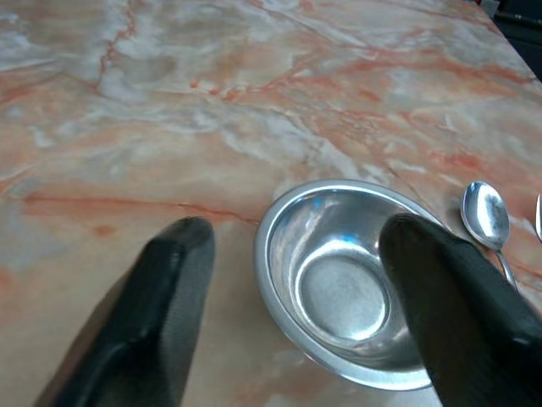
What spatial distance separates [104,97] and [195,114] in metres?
0.084

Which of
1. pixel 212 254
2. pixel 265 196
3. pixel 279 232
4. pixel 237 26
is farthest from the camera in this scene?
pixel 237 26

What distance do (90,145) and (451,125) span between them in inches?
13.92

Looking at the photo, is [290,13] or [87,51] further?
[290,13]

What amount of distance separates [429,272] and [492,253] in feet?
0.710

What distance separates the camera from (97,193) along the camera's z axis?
0.235 m

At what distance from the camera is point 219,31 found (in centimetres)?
43.8

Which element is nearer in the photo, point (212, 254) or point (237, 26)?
point (212, 254)

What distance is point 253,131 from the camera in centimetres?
30.6

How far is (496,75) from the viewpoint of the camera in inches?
19.04

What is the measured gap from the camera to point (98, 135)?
27.4cm

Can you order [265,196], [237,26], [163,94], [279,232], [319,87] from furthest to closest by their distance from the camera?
1. [237,26]
2. [319,87]
3. [163,94]
4. [265,196]
5. [279,232]

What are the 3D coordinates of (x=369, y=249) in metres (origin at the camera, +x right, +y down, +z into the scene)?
(0.062, 0.031, 0.221)

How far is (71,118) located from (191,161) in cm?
11.2

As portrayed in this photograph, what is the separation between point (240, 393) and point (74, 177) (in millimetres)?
184

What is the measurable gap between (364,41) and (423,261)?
48.6 cm

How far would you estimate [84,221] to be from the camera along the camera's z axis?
0.718 feet

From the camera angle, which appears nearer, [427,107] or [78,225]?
[78,225]

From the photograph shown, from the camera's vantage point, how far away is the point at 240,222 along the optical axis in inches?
9.30

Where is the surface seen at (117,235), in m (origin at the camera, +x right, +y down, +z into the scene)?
(-0.099, 0.021, 0.216)

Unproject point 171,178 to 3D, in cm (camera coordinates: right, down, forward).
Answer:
(-7.6, -1.8, 25.4)

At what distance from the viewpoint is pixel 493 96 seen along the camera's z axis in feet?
1.426

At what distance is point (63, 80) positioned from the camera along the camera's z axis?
0.319 metres
